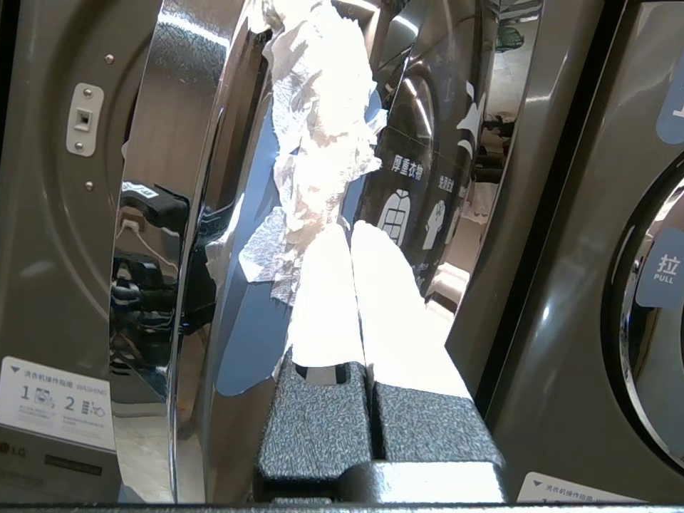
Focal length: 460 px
Question: 90cm: is pixel (547, 241) farther than that from the camera?
Answer: no

Question: Given 40cm, is pixel (61, 372) nearer the camera than that?
Answer: no

Question: Tell me how far into the scene pixel (633, 132) sits, measured from the camera. No need to be exact. Answer in a sentence.
Answer: The range from the camera to pixel (633, 132) is 57cm.

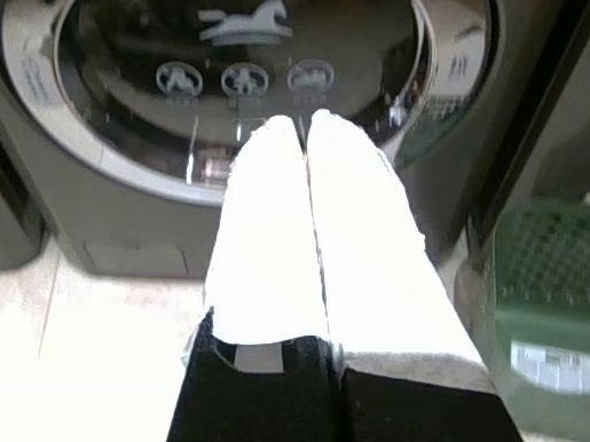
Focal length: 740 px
Question: 200cm: is pixel (542, 357) farther than that from the camera?
Answer: no

Question: Given 40cm, is pixel (557, 109) nearer the camera than that?
Answer: no

Question: Tell me how far into the scene pixel (5, 180) sits, measured from the camera. No need to be exact. Answer in a sentence.
Answer: The range from the camera to pixel (5, 180) is 111cm.

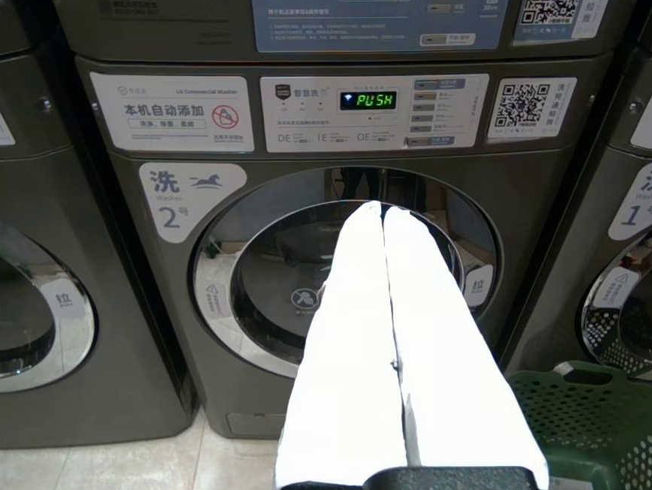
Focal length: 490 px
Question: 80cm: is the green laundry basket seen at (608, 437) farther than that from the camera?
Answer: yes

Question: Given 90cm, is pixel (162, 176) nearer the camera than that?
Answer: yes

Question: Tell me how far into the scene pixel (268, 237) sits, measured from the camera. No need to be exact. Answer in a sentence.
Answer: The range from the camera to pixel (268, 237) is 79cm.

